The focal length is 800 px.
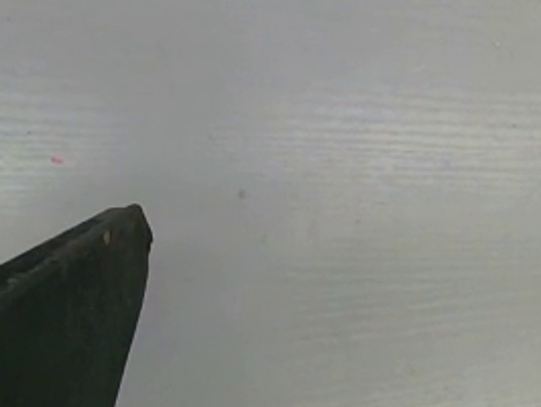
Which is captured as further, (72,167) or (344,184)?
(344,184)

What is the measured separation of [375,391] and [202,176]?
0.101m

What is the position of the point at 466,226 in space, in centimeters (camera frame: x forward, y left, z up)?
(30.6, -7.7, -0.9)

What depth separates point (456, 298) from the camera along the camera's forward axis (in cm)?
30.5

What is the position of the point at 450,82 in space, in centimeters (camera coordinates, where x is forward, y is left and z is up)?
(30.4, -7.1, 4.7)

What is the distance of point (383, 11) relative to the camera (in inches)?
11.72

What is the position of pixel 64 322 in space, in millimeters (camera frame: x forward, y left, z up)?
(121, 29, -17)

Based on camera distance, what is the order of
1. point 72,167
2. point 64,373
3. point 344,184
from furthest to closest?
1. point 344,184
2. point 72,167
3. point 64,373

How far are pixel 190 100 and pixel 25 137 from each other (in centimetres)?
5.4

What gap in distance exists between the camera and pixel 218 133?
284mm

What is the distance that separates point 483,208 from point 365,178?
0.051m

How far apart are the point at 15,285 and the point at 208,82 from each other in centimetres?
18.1

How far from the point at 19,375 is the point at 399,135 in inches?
8.36

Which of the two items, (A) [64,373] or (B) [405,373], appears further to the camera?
(B) [405,373]

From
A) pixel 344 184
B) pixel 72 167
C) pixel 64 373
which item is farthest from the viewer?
pixel 344 184

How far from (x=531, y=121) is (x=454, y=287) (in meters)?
0.075

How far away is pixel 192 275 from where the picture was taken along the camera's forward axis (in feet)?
0.927

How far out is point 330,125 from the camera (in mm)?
293

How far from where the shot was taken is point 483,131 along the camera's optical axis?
0.307 metres

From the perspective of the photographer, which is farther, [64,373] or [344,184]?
[344,184]

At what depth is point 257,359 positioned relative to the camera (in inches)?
11.33

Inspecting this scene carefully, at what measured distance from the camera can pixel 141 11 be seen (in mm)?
278

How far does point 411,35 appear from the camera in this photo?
0.985 feet
